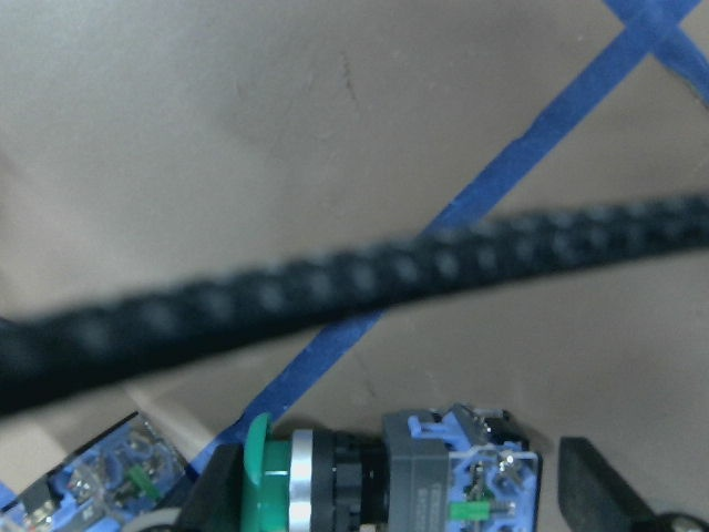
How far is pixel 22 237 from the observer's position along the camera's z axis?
15.0 centimetres

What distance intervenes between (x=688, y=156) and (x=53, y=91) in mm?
181

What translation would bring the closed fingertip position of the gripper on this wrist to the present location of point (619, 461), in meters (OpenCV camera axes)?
(0.070, 0.003, 0.000)

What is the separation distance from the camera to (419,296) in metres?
0.153

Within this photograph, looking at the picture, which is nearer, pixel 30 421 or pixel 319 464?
pixel 319 464

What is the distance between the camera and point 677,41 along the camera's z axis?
0.142 meters

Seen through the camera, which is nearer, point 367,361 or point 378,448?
point 378,448

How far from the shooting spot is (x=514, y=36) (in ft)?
0.467

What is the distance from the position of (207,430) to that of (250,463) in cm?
3.1

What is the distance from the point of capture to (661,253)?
0.495 feet

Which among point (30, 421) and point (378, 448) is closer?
point (378, 448)

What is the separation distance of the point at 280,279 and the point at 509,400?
79 millimetres

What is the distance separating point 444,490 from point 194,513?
0.194ft

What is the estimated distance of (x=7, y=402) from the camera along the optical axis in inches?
5.76

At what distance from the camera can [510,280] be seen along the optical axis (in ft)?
0.498

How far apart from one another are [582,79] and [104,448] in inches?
6.48

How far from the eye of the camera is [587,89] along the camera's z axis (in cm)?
14.4

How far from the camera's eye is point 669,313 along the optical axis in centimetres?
15.4

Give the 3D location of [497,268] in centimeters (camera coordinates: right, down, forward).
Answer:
(4.1, 0.0, 15.1)

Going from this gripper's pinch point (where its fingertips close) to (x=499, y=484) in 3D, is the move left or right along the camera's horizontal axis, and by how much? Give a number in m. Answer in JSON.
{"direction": "right", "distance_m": 0.023}

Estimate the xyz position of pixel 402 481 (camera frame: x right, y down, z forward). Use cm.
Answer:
(1.1, 5.3, 12.7)

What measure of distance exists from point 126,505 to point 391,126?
0.401 feet

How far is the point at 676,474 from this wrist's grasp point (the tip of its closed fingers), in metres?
0.088

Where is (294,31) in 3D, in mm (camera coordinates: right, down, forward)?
(-18, -65, 142)
